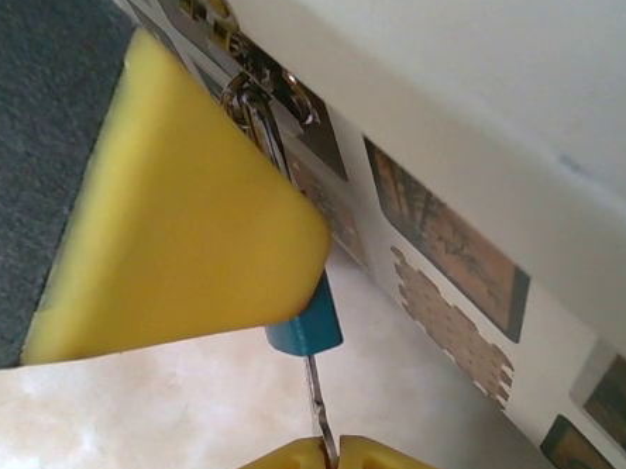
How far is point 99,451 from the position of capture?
14.3cm

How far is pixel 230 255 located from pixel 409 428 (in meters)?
0.074

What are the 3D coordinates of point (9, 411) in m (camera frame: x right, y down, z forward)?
(-0.087, 0.051, 0.157)

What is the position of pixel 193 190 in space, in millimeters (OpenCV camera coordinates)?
(-13, -5, 63)

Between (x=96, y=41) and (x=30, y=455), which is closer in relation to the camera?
(x=96, y=41)

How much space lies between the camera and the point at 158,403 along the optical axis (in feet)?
0.474

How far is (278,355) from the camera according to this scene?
0.460 feet

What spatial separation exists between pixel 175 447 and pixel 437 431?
0.065 m

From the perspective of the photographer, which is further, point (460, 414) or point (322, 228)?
point (460, 414)

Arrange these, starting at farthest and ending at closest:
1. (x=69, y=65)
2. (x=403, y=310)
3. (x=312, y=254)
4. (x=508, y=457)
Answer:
(x=403, y=310), (x=508, y=457), (x=312, y=254), (x=69, y=65)

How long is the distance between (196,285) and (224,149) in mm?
16

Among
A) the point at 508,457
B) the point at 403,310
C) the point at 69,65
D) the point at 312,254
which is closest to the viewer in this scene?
the point at 69,65

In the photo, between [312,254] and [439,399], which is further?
[439,399]

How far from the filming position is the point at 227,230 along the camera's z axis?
68 mm

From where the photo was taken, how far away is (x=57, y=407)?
153 mm

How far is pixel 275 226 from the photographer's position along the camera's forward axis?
0.074 m

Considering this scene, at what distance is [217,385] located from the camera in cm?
14.2

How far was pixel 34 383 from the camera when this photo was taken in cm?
15.9

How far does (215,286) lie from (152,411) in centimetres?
9.0

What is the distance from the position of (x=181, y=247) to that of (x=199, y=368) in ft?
0.296

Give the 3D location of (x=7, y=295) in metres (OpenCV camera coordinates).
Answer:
(-0.030, 0.006, 0.054)

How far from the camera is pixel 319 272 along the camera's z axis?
0.083 m
